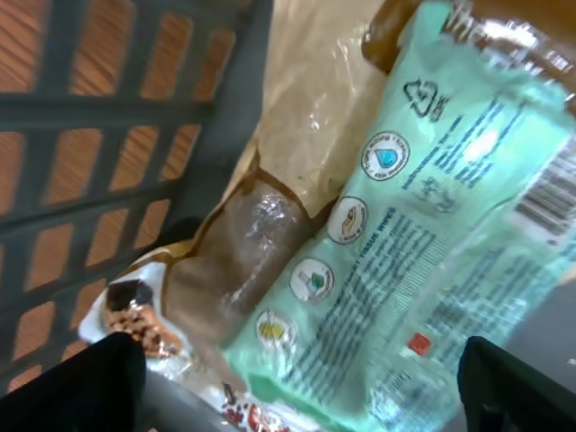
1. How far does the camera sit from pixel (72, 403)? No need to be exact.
~7 centimetres
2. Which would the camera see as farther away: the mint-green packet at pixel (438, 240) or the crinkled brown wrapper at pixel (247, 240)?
The crinkled brown wrapper
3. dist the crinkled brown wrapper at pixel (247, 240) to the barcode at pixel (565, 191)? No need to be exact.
~9 centimetres
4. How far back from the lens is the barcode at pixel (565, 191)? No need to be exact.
~10 centimetres
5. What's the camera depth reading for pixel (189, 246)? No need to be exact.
~17 centimetres
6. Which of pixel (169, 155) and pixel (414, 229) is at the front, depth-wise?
Pixel (414, 229)
